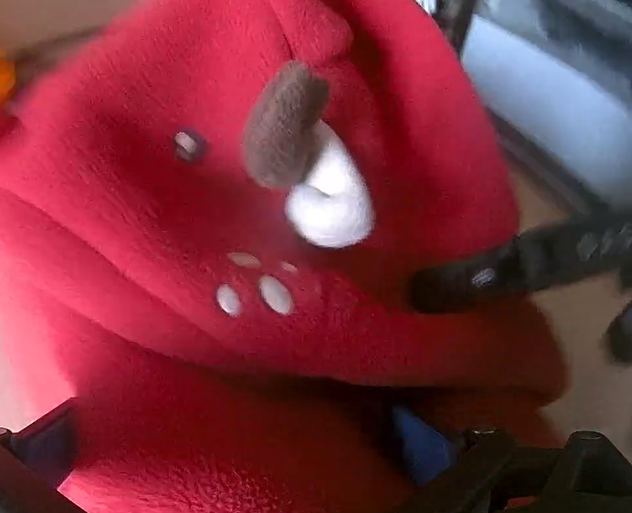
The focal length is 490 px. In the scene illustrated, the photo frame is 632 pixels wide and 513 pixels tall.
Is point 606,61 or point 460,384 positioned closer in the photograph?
point 460,384

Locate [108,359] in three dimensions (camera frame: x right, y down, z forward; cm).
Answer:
(-5.5, 2.7, 12.3)

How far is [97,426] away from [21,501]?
0.174 feet

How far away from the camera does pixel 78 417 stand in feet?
0.38

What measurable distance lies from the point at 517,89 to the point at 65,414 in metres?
0.48

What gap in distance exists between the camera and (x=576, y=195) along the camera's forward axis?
1.394ft

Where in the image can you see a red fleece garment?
(184, 219)

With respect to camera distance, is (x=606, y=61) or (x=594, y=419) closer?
(x=594, y=419)

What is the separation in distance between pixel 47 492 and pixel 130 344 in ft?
0.20

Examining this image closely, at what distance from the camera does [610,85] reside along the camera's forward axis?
1.206ft

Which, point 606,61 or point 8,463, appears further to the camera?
point 606,61

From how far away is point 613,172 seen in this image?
1.268ft

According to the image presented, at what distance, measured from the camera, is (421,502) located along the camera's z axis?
73 mm

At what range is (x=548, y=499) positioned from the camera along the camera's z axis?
0.227 feet

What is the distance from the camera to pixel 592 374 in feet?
0.90

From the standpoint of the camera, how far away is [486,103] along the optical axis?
481 mm

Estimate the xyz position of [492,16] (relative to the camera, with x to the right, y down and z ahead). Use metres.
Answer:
(0.188, -0.244, 0.446)

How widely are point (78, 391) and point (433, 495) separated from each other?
9.4 cm
